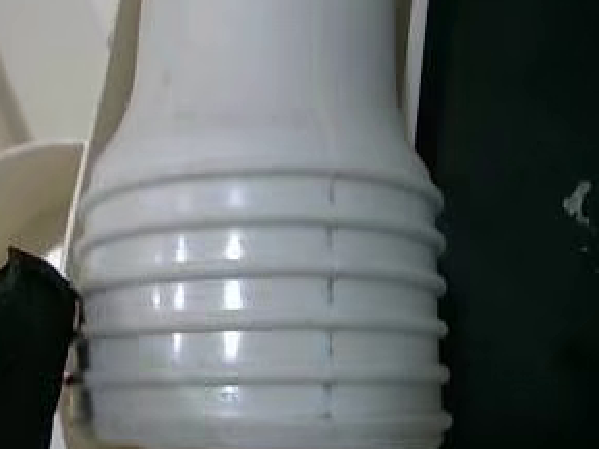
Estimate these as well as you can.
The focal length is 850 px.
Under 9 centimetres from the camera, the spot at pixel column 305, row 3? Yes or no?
No.
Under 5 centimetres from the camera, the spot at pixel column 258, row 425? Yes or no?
No.
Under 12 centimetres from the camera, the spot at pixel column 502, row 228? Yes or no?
No.
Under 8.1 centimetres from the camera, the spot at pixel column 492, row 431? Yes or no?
No.
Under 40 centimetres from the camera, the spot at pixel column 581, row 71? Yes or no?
Yes.
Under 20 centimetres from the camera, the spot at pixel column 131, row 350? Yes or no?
Yes.
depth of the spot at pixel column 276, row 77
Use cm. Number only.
10.9
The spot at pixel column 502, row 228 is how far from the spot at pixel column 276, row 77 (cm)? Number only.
7.9
